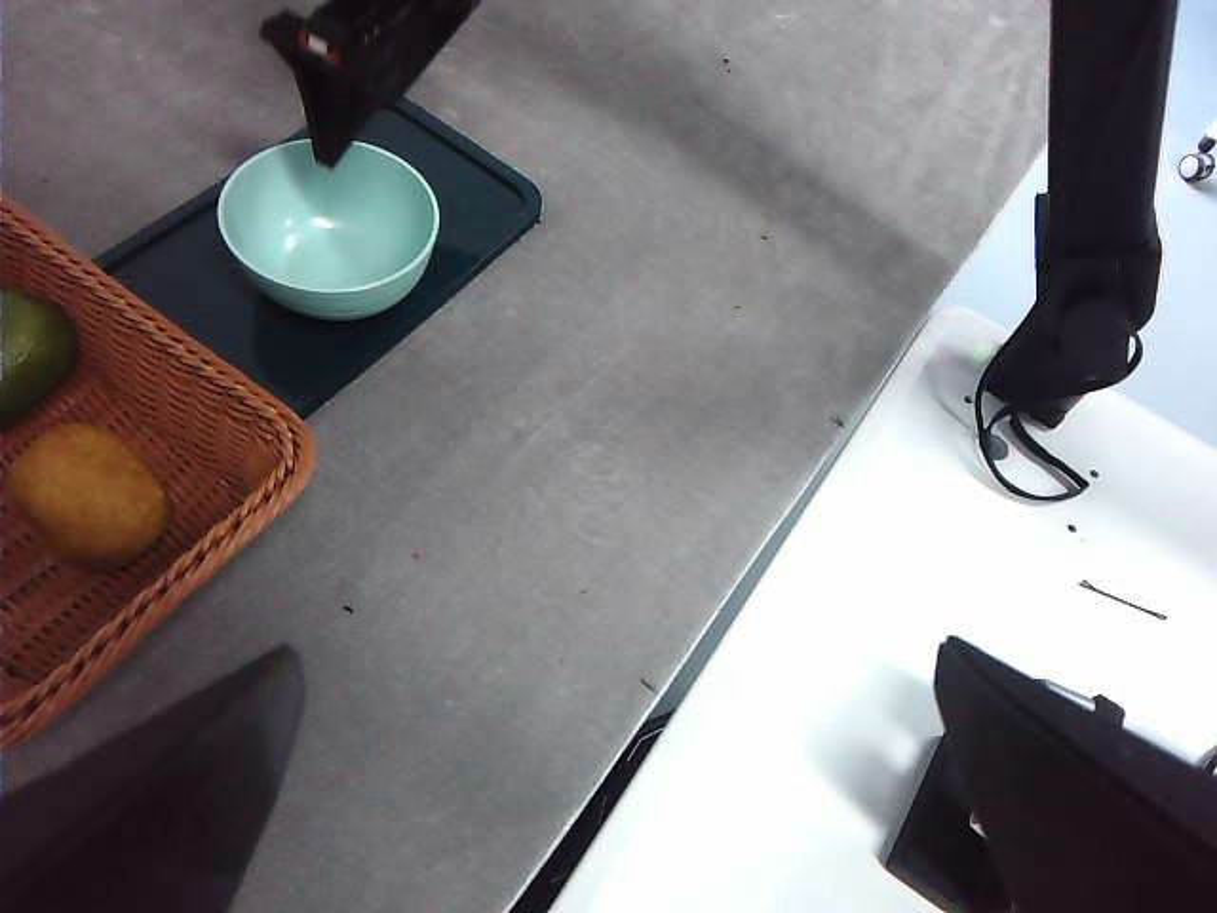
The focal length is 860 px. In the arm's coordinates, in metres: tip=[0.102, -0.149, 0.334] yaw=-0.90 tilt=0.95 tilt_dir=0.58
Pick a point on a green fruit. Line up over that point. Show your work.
Green fruit: pixel (29, 352)
Where the gripper would land: below the picture
Error right in the picture ≈ -0.265 m
Error up in the picture ≈ 0.236 m
Picture right, in the arm's axes = (cos(yaw), sin(yaw)) = (cos(-0.90), sin(-0.90)) = (0.622, -0.783)
Picture up, in the arm's axes = (-sin(yaw), cos(yaw)) = (0.783, 0.622)
Move = error right * picture right + error up * picture up = -0.265 * (0.622, -0.783) + 0.236 * (0.783, 0.622) = (0.020, 0.354) m
New position = tip + move = (0.102, -0.149) + (0.020, 0.354) = (0.122, 0.205) m
Length of the move = sqrt(0.020^2 + 0.354^2) = 0.355 m
Lined up already (within 0.02 m)? 0.355 >= 0.02, so no
